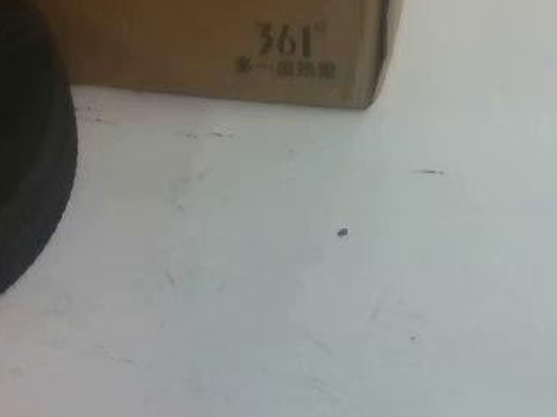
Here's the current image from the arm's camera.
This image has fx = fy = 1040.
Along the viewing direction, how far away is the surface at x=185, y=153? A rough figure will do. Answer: 38 centimetres, roughly.
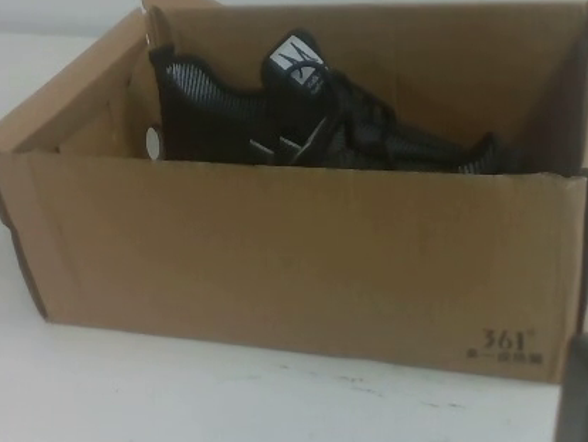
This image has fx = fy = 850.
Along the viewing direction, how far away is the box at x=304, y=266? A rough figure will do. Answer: 44 centimetres, roughly.
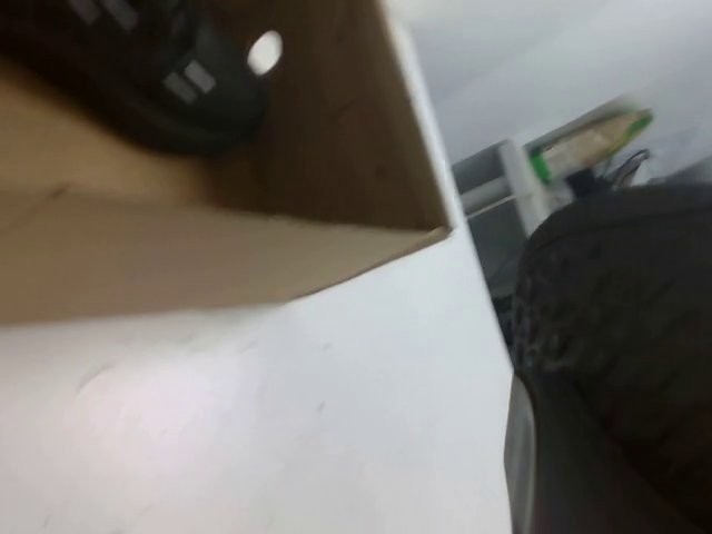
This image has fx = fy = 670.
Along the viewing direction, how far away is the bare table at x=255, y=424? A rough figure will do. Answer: 39 centimetres, roughly.
